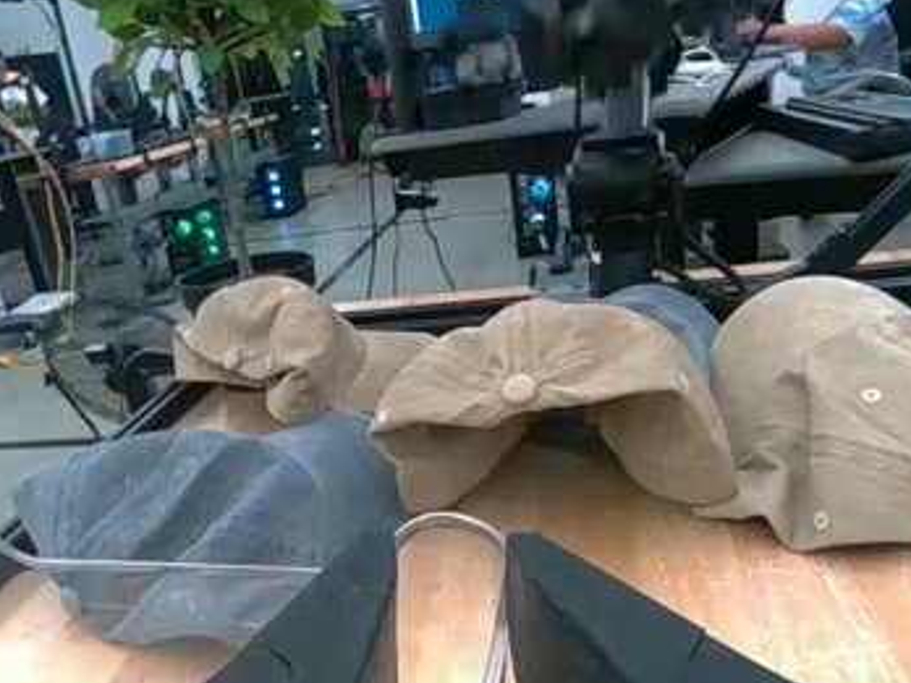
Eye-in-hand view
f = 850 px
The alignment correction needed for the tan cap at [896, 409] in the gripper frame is 238 mm right and 78 mm down.
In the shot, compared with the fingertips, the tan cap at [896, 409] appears higher.
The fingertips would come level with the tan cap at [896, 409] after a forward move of 272 mm.
